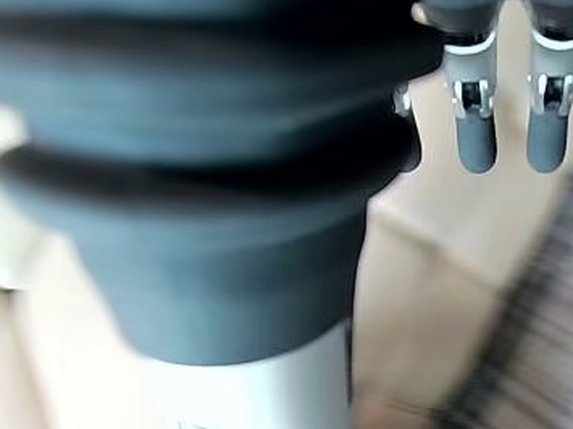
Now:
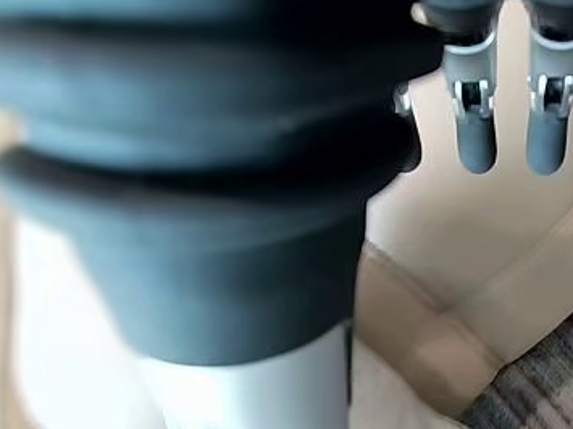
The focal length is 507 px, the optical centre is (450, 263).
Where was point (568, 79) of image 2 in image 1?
on the gripper
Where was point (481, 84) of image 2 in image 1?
on the gripper
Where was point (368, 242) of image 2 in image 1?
hidden
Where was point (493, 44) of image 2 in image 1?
on the gripper
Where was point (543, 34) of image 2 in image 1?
on the gripper
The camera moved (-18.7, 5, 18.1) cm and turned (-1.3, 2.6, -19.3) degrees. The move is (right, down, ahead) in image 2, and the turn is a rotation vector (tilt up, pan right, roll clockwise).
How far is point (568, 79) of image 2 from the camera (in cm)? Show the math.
Same point in image 1: it moves with the camera, so can't triangulate
Depth by eye: about 14.7 cm
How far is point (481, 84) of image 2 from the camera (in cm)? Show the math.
Same point in image 1: it moves with the camera, so can't triangulate
Depth by eye: about 14.8 cm
